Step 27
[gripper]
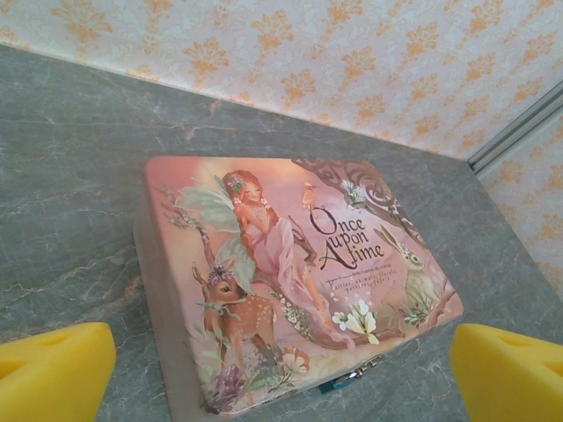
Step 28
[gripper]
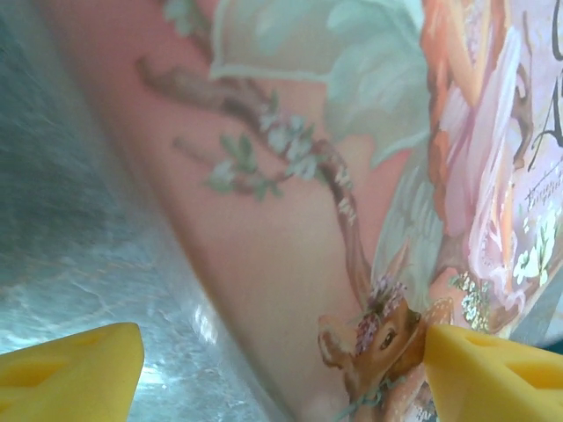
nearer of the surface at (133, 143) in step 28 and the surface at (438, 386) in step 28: the surface at (438, 386) in step 28
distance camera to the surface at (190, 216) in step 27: 23.4cm
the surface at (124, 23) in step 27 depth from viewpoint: 39.6cm
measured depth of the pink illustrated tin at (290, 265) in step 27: 24.8cm
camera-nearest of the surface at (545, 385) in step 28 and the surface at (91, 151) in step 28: the surface at (545, 385) in step 28
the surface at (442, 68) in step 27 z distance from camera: 55.4cm
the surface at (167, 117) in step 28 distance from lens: 12.3cm
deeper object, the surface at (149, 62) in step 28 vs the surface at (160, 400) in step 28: the surface at (160, 400) in step 28
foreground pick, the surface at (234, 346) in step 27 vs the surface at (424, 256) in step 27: the surface at (234, 346) in step 27
